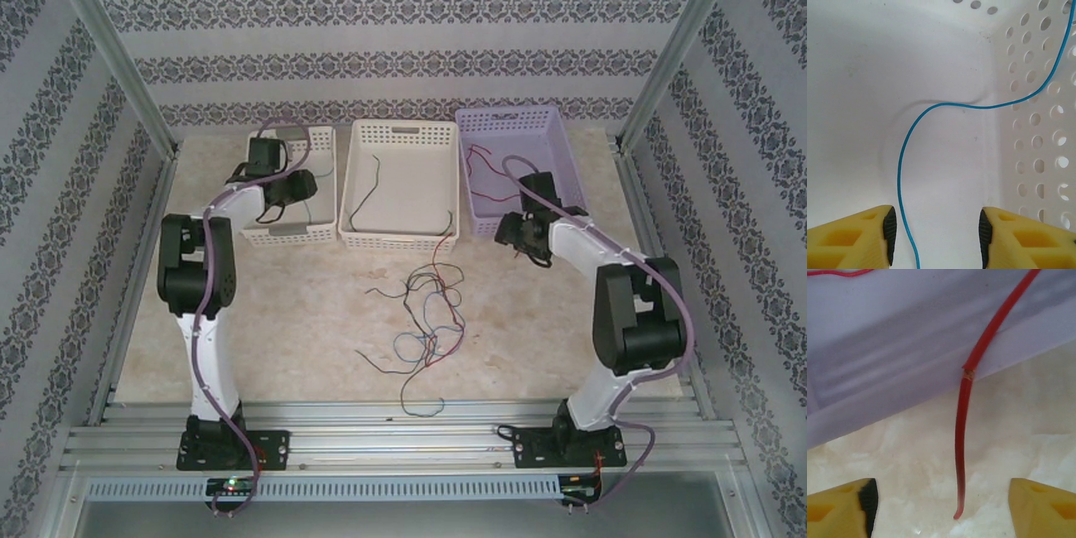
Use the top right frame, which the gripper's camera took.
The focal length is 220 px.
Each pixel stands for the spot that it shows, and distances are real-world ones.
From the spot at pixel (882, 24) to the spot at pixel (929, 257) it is 15.7 centimeters.
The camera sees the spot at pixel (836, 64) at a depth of 13.6 centimeters.
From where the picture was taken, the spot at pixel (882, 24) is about 15.1 centimeters away.
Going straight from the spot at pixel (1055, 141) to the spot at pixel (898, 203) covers 9.8 centimeters.
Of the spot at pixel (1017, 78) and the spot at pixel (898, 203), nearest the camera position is the spot at pixel (898, 203).
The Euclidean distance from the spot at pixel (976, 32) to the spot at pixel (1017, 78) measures 5.4 centimeters.
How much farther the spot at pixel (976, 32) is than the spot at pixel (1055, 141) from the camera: 5.4 centimeters.
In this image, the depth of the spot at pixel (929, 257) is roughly 13.4 centimeters.
